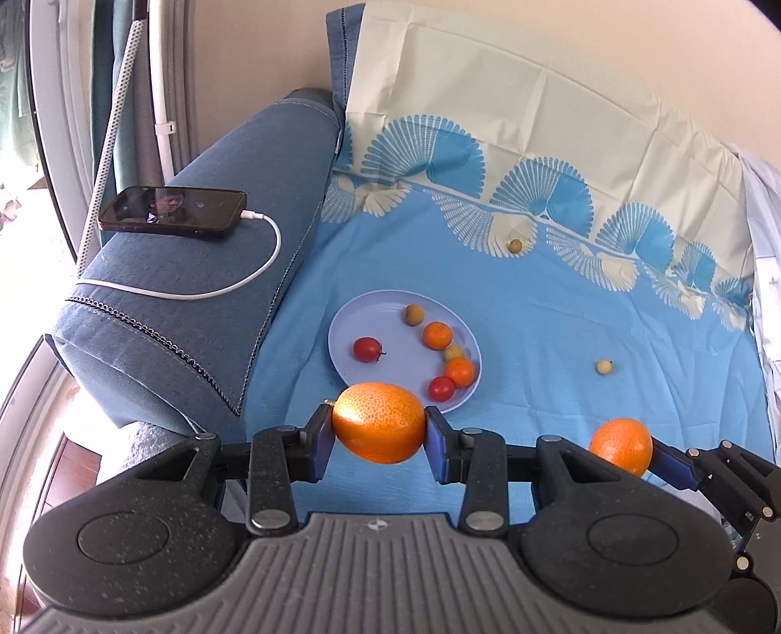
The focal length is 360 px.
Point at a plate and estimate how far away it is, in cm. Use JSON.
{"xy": [408, 364], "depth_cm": 44.2}
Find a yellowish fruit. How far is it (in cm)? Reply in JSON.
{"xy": [413, 315], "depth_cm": 47.7}
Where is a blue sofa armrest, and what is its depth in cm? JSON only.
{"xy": [169, 364], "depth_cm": 23.4}
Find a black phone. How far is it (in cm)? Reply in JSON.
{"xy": [201, 212], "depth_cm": 30.9}
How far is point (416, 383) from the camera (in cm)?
42.6
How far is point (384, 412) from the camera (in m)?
0.123
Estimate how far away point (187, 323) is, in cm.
25.8
